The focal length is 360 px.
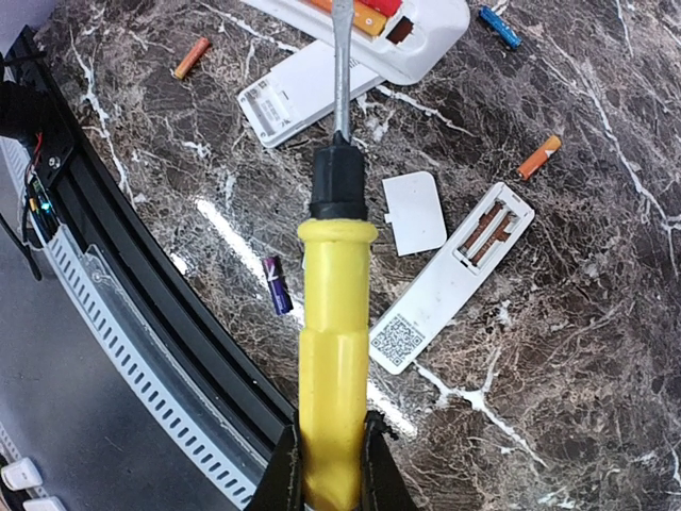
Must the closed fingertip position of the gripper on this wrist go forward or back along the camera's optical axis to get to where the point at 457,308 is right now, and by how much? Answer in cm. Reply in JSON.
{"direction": "forward", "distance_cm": 13.5}

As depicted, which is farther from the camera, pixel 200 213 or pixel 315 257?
pixel 200 213

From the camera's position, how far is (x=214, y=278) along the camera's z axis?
0.283m

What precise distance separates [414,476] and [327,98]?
0.303 metres

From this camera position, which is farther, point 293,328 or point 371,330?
point 293,328

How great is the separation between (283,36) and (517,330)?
0.299 meters

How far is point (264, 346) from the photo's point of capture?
0.277m

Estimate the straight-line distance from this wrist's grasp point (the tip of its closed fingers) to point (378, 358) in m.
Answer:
0.150

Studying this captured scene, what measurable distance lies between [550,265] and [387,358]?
0.452ft

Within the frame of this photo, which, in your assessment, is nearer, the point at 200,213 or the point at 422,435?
the point at 422,435

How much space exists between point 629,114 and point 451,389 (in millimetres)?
269

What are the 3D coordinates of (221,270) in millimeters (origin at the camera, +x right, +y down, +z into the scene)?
(-86, 12, 282)

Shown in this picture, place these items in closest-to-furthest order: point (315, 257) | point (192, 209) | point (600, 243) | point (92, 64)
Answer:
point (315, 257), point (600, 243), point (192, 209), point (92, 64)

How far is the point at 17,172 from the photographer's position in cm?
33.1

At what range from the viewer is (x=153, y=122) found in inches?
11.50

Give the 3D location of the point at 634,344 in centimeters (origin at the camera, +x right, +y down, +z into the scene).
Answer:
(24.9, 7.2, 22.0)

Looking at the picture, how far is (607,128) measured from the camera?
0.221 m

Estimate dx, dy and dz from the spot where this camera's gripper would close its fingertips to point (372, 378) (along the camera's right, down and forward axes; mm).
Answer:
(31, 40, 168)

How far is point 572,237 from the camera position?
23.1cm

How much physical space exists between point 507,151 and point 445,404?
0.193m

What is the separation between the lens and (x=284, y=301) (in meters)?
0.266

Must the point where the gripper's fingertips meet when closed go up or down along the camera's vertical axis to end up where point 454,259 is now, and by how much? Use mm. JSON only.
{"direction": "up", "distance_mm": 50}

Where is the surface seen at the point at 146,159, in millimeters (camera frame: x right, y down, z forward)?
(-167, -88, 294)

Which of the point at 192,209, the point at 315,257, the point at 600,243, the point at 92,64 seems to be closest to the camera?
the point at 315,257

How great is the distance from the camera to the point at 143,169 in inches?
11.60

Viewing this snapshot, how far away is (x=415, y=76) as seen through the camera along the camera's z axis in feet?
0.427

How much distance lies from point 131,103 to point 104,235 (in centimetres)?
13.1
